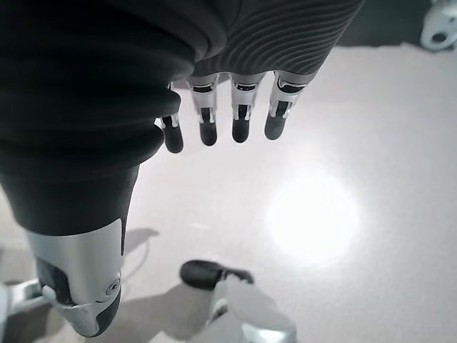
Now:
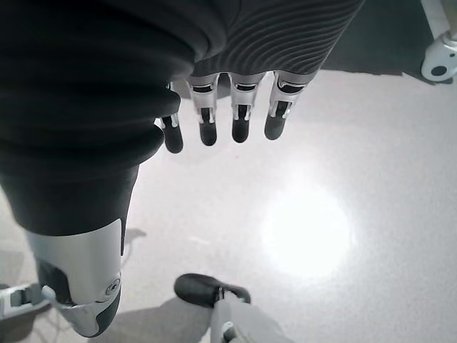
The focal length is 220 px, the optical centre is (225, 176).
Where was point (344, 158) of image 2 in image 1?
[342, 137]
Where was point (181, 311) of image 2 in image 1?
[188, 296]
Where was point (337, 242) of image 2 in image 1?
[338, 222]
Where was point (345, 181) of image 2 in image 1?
[344, 160]
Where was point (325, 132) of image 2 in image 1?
[322, 112]
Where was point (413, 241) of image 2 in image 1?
[415, 216]
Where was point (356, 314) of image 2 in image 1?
[359, 290]
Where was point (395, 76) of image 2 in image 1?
[394, 46]
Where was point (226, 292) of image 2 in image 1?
[229, 275]
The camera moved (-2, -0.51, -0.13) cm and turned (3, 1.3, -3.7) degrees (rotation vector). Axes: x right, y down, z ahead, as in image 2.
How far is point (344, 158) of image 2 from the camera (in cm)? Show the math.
Match in image 1: (342, 137)
Lens distortion: small
Without the rotation = (342, 137) rotated by (-3, -1.3, 3.7) degrees = (337, 156)
Parallax in x = 337 - 344 = -7 px, too small to triangulate
Depth by eye ≈ 63.3 cm
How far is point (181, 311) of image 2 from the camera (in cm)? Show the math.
Match in image 1: (188, 296)
Lens distortion: small
Without the rotation = (188, 296) rotated by (-3, -1.3, 3.7) degrees = (173, 309)
Parallax in x = 173 - 181 = -8 px, too small to triangulate
Depth by eye ≈ 55.8 cm
